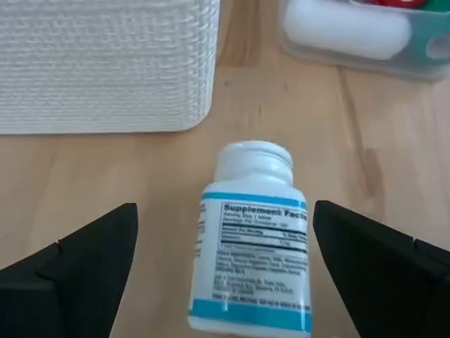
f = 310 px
If this image were shown on a transparent display and viewed from its back, is the teal roll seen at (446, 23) to the left or right of the white bottle seen at (250, 285)? left
After rotating the frame by 180°, which direction from the teal roll, left or right, would you look to find the white bottle seen at (250, 285)? right
In a camera frame with z pointing forward, is the z-offset from the teal roll to the white bottle seen at (250, 285) positive or negative? negative
